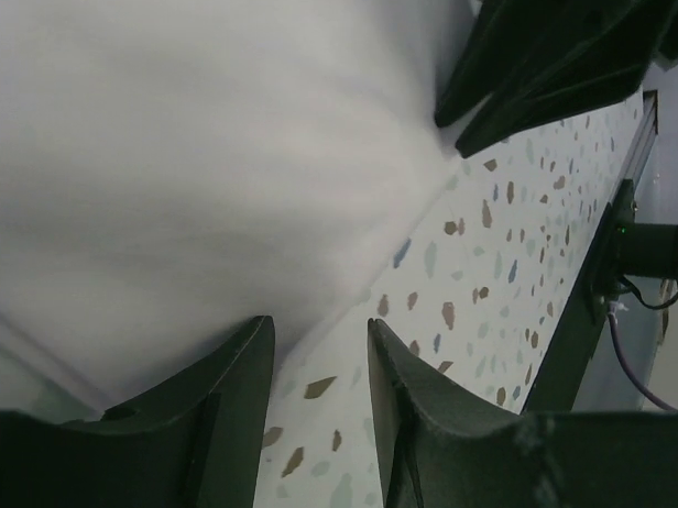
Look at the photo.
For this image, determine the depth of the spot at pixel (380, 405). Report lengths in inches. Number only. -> 4.0
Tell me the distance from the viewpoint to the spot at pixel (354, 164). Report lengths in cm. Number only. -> 18.3
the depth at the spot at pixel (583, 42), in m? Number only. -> 0.148
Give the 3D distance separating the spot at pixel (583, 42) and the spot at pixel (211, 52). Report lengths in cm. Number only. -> 12.6
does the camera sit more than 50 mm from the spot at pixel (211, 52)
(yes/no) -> yes
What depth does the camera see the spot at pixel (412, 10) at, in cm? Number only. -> 20.0
